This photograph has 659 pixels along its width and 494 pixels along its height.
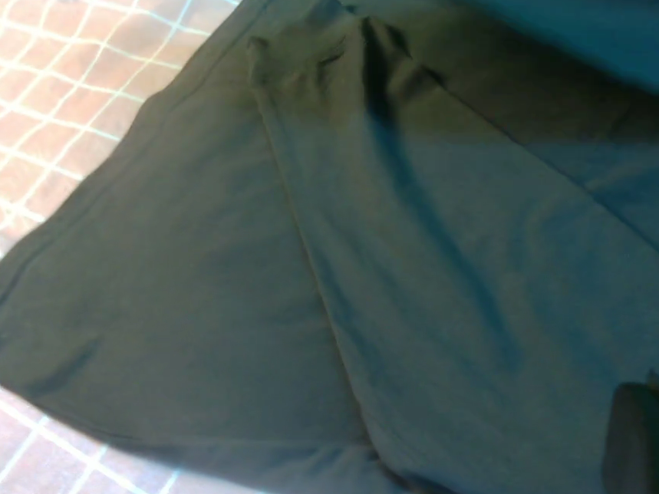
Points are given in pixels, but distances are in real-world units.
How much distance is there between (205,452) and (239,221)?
0.16m

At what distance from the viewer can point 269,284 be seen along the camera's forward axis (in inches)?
17.05

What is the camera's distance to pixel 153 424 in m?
0.40

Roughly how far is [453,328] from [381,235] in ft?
0.27

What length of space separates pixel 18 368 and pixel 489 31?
0.39 m

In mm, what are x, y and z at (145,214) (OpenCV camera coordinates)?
(-128, -23, 507)

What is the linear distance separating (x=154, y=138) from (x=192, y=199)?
8.4cm

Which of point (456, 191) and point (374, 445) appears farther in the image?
point (456, 191)

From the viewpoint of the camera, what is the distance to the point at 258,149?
1.666ft

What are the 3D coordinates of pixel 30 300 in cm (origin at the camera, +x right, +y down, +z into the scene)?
(-19.8, 3.6, 49.1)

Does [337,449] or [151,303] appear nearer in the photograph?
[337,449]

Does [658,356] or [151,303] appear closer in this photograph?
[658,356]

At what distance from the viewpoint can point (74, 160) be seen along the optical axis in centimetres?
56.7

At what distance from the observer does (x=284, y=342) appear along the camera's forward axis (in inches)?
15.92

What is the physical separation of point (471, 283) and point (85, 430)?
23.6cm

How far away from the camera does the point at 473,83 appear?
1.551ft

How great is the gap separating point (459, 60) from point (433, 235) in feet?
0.50

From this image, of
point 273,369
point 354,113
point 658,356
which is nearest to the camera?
point 658,356

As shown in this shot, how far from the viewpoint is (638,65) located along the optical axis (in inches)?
16.04

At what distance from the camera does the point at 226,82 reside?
565mm

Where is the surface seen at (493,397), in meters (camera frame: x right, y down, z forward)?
(0.082, 0.076, 0.341)

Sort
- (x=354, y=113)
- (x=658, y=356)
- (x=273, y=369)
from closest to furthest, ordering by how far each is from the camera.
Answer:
1. (x=658, y=356)
2. (x=273, y=369)
3. (x=354, y=113)

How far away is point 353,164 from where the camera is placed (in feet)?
1.53
